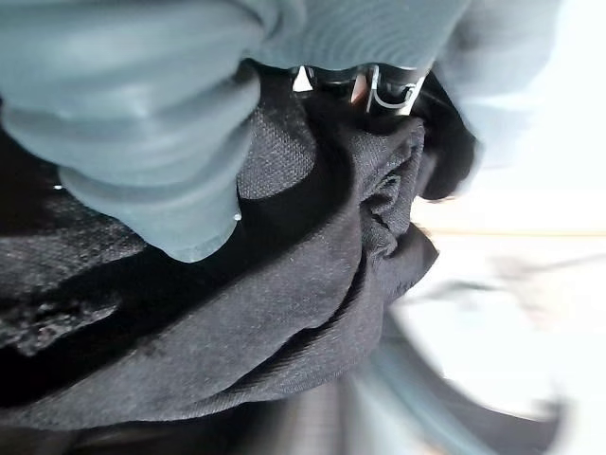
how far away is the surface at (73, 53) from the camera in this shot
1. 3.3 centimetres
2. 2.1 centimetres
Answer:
1
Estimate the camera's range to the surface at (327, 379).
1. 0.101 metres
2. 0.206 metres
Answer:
1
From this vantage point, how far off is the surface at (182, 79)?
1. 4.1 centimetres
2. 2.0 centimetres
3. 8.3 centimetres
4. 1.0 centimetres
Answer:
1
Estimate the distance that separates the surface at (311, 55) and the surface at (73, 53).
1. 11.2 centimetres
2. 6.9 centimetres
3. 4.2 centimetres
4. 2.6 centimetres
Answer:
3
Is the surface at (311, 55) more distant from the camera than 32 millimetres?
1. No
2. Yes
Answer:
2
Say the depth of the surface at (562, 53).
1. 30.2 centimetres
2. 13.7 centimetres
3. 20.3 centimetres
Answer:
2
